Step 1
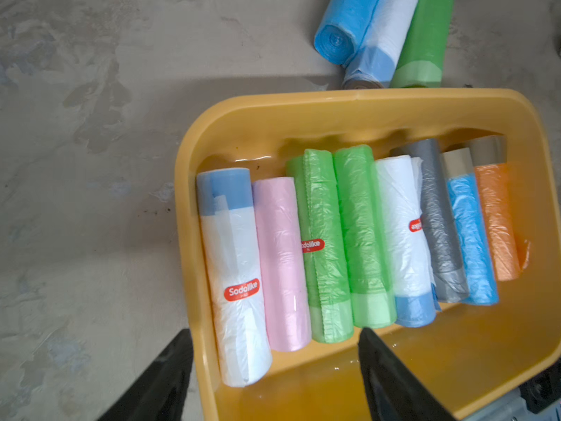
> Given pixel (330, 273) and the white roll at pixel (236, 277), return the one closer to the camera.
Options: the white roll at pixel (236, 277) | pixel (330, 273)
the white roll at pixel (236, 277)
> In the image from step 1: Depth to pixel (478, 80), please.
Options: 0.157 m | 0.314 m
0.314 m
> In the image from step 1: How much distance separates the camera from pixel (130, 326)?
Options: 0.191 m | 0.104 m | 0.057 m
0.191 m
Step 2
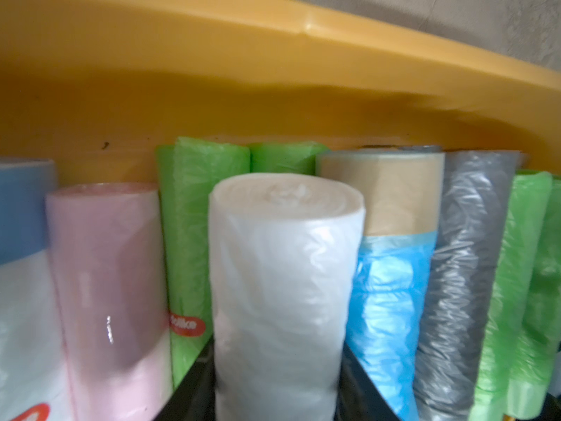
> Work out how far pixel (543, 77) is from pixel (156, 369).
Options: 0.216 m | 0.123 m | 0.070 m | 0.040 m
0.216 m
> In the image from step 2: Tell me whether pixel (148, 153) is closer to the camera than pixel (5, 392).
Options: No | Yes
No
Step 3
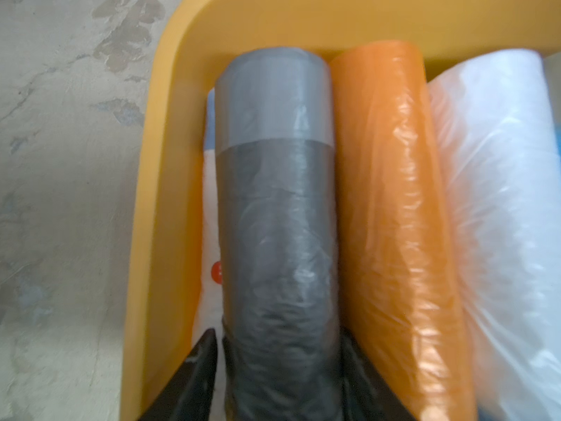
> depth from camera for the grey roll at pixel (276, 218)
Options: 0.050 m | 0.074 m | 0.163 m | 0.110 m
0.074 m
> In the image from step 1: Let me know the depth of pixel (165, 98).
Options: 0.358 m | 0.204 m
0.204 m
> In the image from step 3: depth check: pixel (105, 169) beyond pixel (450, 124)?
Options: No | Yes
Yes
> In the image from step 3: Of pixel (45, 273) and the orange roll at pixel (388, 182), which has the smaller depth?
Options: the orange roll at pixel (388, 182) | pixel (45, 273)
the orange roll at pixel (388, 182)
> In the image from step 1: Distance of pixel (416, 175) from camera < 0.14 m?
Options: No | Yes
No
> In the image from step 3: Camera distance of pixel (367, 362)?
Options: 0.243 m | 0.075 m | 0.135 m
0.075 m
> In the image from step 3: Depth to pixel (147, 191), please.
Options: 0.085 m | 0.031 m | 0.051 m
0.085 m
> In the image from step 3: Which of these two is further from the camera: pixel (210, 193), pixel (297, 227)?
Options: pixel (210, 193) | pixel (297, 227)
pixel (210, 193)
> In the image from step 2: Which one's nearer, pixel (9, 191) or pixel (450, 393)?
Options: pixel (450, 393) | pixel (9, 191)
pixel (9, 191)
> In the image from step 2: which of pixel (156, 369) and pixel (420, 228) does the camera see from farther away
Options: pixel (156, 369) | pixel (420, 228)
pixel (156, 369)
